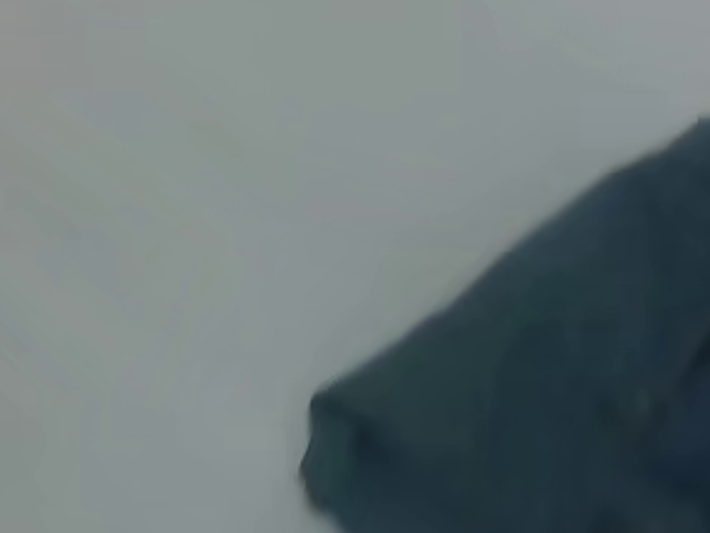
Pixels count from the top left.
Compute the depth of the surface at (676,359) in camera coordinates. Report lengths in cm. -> about 63.0 cm
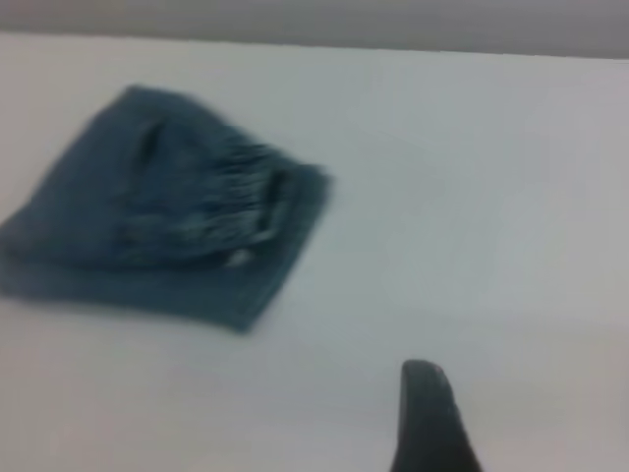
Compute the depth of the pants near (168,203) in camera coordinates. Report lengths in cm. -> about 58.3 cm
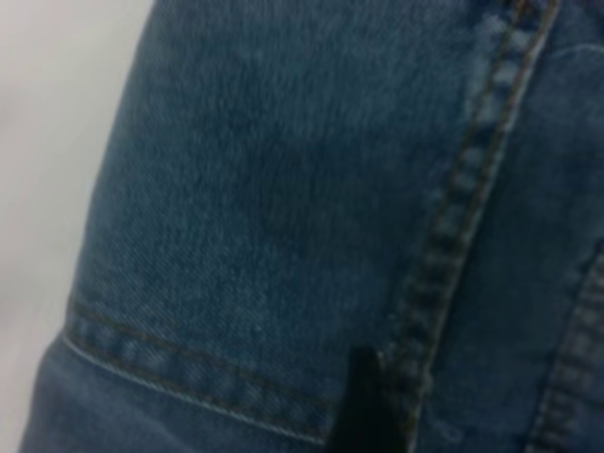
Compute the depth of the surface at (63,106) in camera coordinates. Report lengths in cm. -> about 19.7 cm
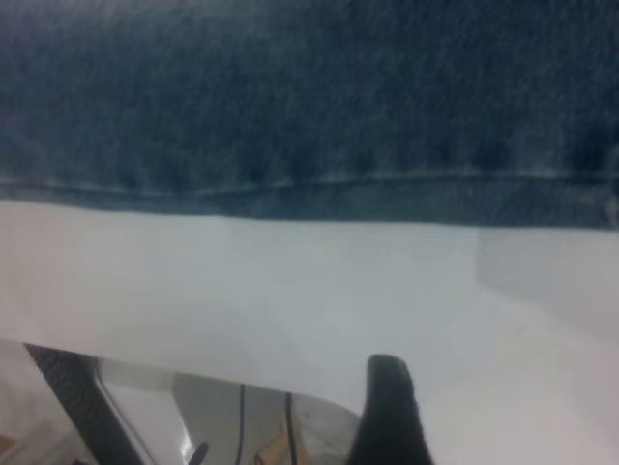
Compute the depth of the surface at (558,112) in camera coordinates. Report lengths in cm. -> about 14.7 cm
